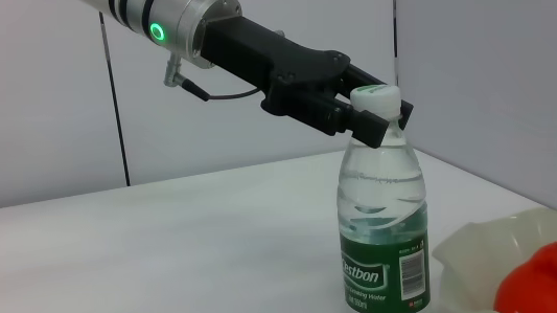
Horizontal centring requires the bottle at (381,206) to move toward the left.
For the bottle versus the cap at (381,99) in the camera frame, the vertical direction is down.
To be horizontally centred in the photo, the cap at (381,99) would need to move left.
